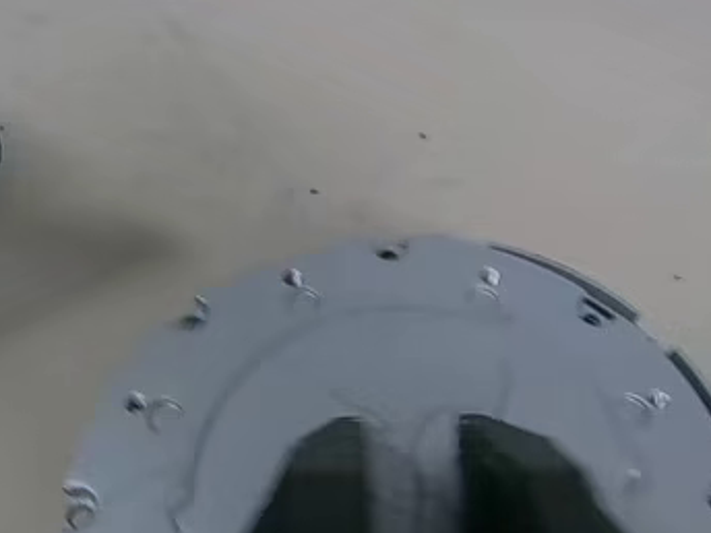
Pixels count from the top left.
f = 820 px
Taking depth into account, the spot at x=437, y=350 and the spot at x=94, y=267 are 95 millimeters apart.
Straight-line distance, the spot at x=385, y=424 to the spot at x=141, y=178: 112 millimeters.
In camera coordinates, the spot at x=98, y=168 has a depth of 193 millimeters.
